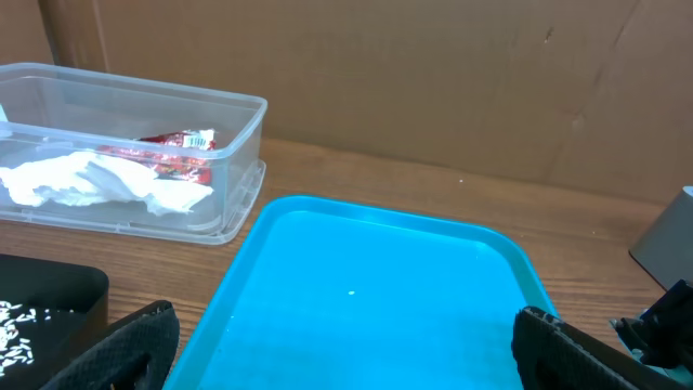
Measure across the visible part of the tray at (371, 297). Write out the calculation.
Real size: about 30.9 cm
Edge pixels: (216, 293), (544, 292)
Size in pixels = sqrt((544 - 216)^2 + (293 - 292)^2) = 328 px
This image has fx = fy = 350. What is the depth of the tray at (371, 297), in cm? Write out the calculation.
Distance = focal length * real size / size in pixels = 350 * 30.9 / 328 = 33.0 cm
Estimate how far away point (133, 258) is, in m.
0.327
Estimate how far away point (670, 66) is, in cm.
51.2
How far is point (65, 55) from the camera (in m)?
0.566
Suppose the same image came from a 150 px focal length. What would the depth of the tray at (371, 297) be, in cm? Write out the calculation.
Distance = focal length * real size / size in pixels = 150 * 30.9 / 328 = 14.1 cm
